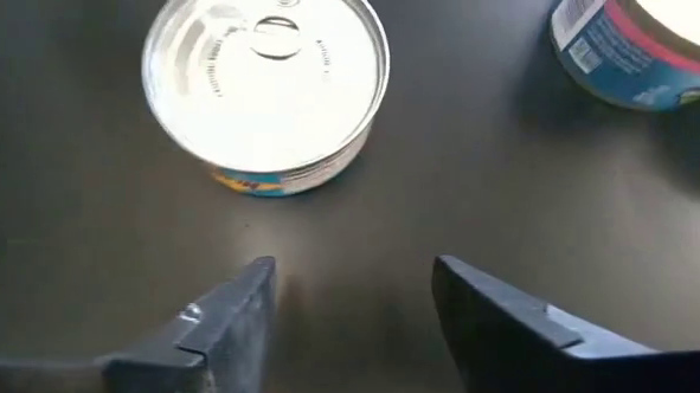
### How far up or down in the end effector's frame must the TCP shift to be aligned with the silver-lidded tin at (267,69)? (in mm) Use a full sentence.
The up/down offset of the silver-lidded tin at (267,69) from the tool axis, in the gripper frame, is 56 mm up.

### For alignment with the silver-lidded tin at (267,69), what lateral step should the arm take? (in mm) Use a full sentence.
The left/right gap between the gripper fingers and the silver-lidded tin at (267,69) measures 30 mm to the left.

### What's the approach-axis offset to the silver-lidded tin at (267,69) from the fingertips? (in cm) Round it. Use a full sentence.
Only counting the approach direction, the silver-lidded tin at (267,69) is forward of the fingertip plane by 3 cm.

